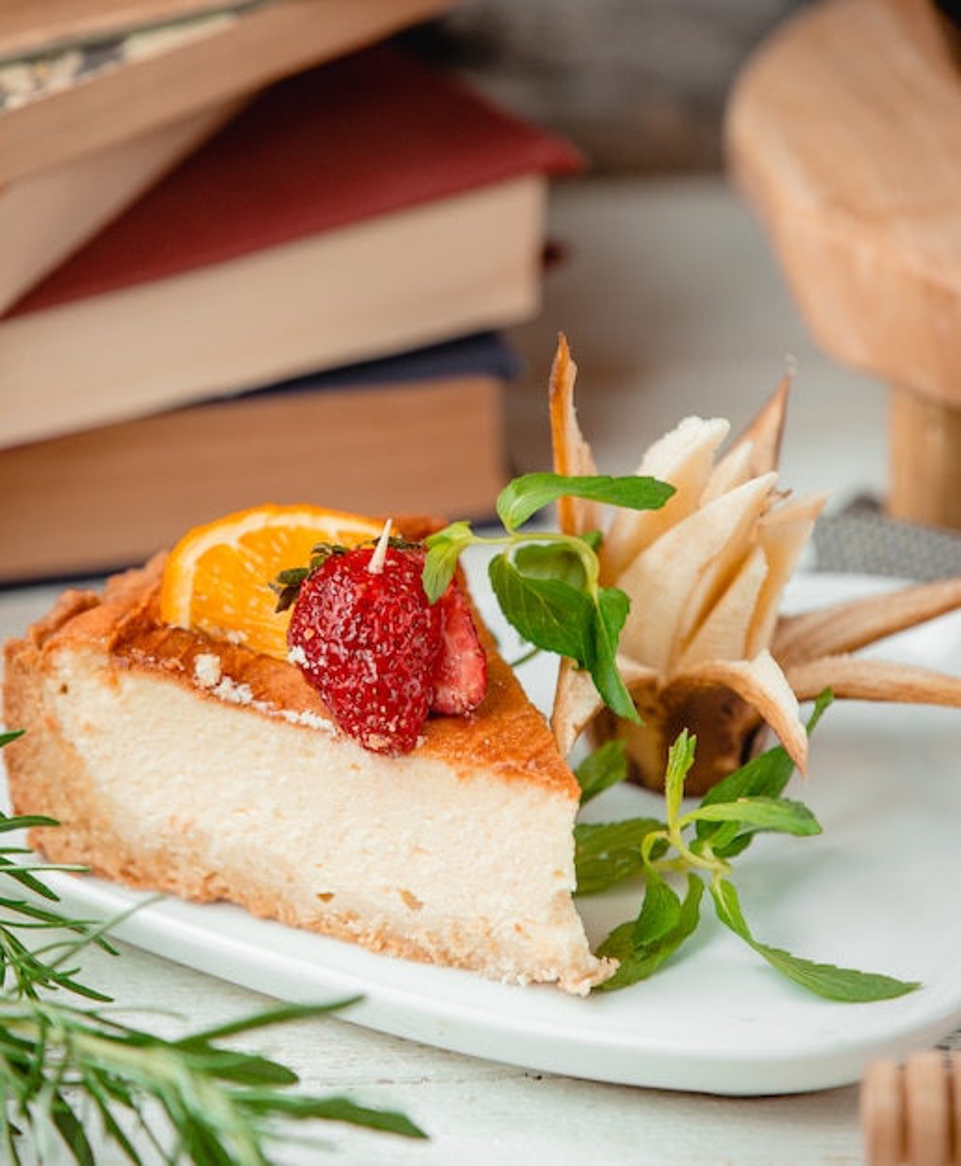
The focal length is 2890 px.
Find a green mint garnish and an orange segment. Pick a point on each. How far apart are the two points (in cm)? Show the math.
Green mint garnish: at (701, 865), depth ≈ 51.7 cm
Orange segment: at (248, 570), depth ≈ 54.3 cm
Offset across the image ≈ 9.8 cm
Depth offset = 54.3 − 51.7 = 2.6 cm
Total distance = √(offset across the image² + depth offset²) = √(9.8² + 2.6²) = 10.1 cm
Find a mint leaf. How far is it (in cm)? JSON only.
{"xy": [805, 967], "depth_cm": 50.4}
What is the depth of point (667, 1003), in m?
0.505
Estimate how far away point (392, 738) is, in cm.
51.6
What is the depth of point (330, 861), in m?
0.538
